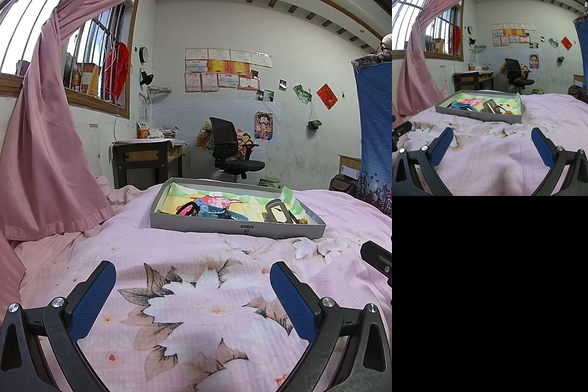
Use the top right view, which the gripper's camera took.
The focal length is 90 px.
Checking: how far is the small gold bead at pixel (509, 112) from pixel (497, 89)? Answer in cm. Just the number. Answer: 208
Say which is more distant from the camera: the small gold bead at pixel (509, 112) or pixel (529, 91). Answer: pixel (529, 91)
Compare the depth of the blue watch at pixel (462, 106) and pixel (539, 48); which is closer to the camera? Answer: blue watch at pixel (462, 106)
What's the front-to-back distance from pixel (491, 161) to pixel (497, 89), relative to the camera? Answer in cm. Just the number. Answer: 224
Pixel (490, 163) and pixel (501, 47): which is further from the camera? Answer: pixel (501, 47)
How far is pixel (501, 47) to the blue watch at pixel (462, 106)? Answer in cm. Just the number. Answer: 218
Depth to pixel (518, 66), please. Answer in cm. Just the number. Answer: 200
